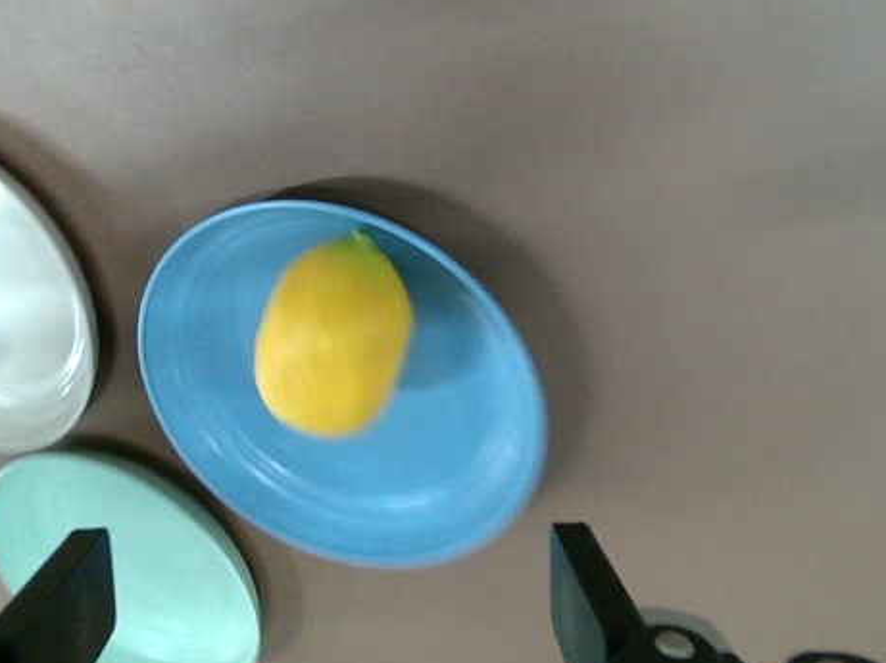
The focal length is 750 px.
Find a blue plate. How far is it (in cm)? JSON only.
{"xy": [419, 491], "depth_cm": 37.4}
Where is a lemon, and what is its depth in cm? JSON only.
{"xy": [333, 337], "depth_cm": 28.8}
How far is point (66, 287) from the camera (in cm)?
39.3
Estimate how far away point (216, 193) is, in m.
0.354
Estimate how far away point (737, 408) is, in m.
0.310
